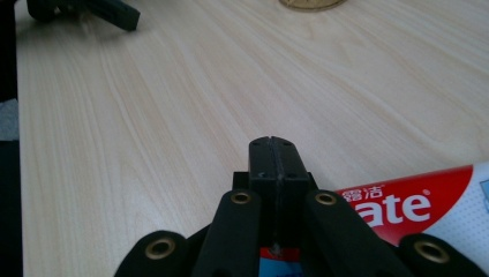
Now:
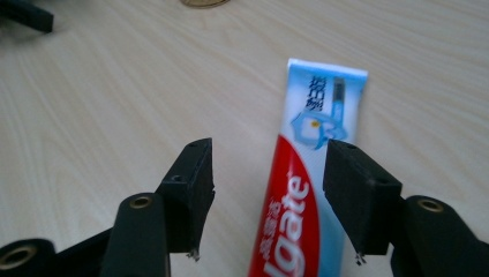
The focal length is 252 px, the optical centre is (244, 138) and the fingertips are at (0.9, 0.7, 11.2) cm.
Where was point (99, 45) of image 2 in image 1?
[185, 49]
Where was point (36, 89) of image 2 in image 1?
[116, 96]
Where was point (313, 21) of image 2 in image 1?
[470, 37]
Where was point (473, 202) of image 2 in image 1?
out of view
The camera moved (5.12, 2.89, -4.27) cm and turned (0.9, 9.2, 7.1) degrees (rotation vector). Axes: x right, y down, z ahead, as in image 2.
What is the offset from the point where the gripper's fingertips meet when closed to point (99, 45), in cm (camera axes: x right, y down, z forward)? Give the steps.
Same point in image 1: (185, 49)
Lens distortion: small
Corrected for the turn = (185, 49) rotated by (-0.9, -9.2, -7.1) degrees = (130, 59)
Disparity in x = 130 − 99 = 31 px
Pixels from centre = 130 − 244 = -114 px
Depth = (focal length × move right − pixels from centre × move ahead) / disparity = (252 × 5.12 − (-114) × (-4.27)) / 31 = (1290.24 − 486.78) / 31 = 803.46 / 31 = 25.9 cm
Right of the camera = (x − centre x) × depth / focal length = (99 − 244) × 25.9 / 252 = -14.9 cm
Down from the camera = (y − centre y) × depth / focal length = (45 − 138) × 25.9 / 252 = -9.6 cm
Offset = (right, down, depth) − fingertips = (-14.9, -9.6, 25.9) − (0.9, 0.7, 11.2) = (-15.8, -10.3, 14.7) cm
If I closed now, would that point be between the fingertips? no
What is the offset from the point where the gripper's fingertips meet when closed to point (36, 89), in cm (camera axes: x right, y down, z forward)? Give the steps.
Same point in image 1: (116, 96)
Lens distortion: small
Corrected for the turn = (116, 96) rotated by (-0.9, -9.2, -7.1) degrees = (56, 116)
Disparity in y = 116 − 89 = 27 px
Pixels from centre = 116 − 138 = -22 px
Depth = (focal length × move down − pixels from centre × move ahead) / disparity = (252 × 2.89 − (-22) × (-4.27)) / 27 = (728.28 − 93.94) / 27 = 634.34 / 27 = 23.5 cm
Right of the camera ≈ -19.6 cm
Down from the camera ≈ -4.6 cm
Offset = (right, down, depth) − fingertips = (-19.6, -4.6, 23.5) − (0.9, 0.7, 11.2) = (-20.5, -5.3, 12.3) cm
If I closed now, would that point be between the fingertips? no
